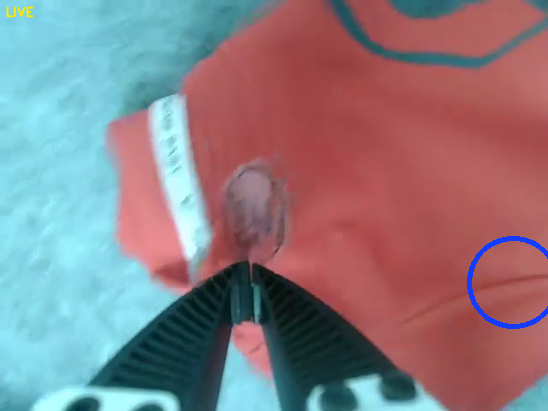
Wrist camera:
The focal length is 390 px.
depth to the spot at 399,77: 13.7 centimetres.
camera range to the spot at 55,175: 15.5 centimetres.
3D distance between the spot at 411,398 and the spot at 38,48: 16.1 centimetres.
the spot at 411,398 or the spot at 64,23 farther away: The spot at 64,23.
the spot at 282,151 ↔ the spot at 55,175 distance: 9.1 centimetres.
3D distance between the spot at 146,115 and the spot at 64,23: 4.4 centimetres.
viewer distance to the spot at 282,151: 14.3 centimetres.
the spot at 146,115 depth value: 14.1 centimetres.
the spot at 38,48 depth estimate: 14.1 centimetres.
